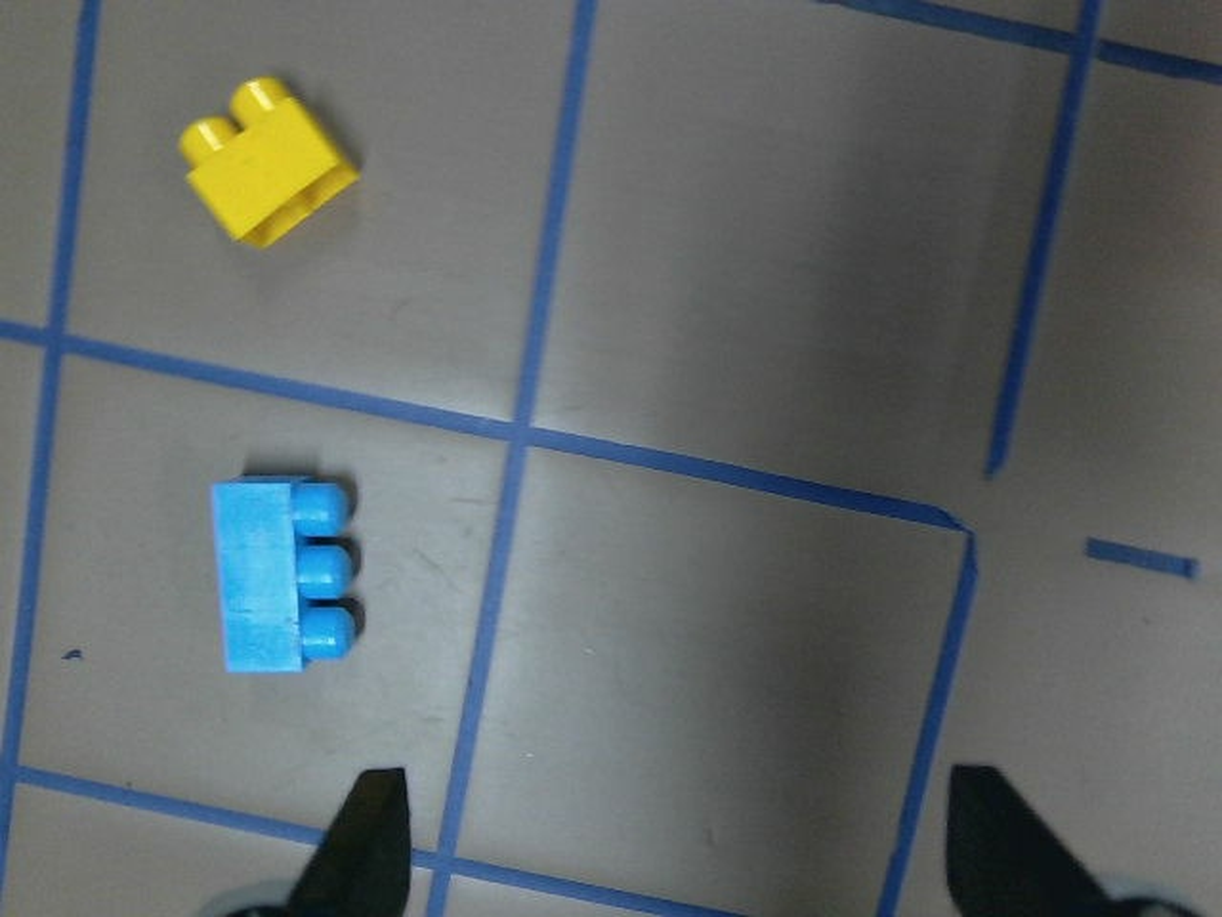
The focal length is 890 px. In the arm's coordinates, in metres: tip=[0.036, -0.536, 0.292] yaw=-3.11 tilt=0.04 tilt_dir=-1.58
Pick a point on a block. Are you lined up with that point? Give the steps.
Block: pixel (281, 564)
Spot straight below the gripper: (644, 531)
Gap right in the picture ≈ -0.178 m
Gap up in the picture ≈ -0.007 m
Picture right, in the arm's axes = (cos(yaw), sin(yaw)) = (cos(-3.11), sin(-3.11)) = (-1.000, -0.032)
Picture up, in the arm's axes = (-sin(yaw), cos(yaw)) = (0.032, -1.000)
Move = gap right × picture right + gap up × picture up = -0.178 × (-1.000, -0.032) + (-0.007) × (0.032, -1.000) = (0.178, 0.013) m
Goal = tip + move = (0.036, -0.536) + (0.178, 0.013) = (0.214, -0.523) m
Length of the move = √(0.178² + 0.013²) = 0.178 m
Lined up (within 0.02 m)? 0.178 ≥ 0.02, so no
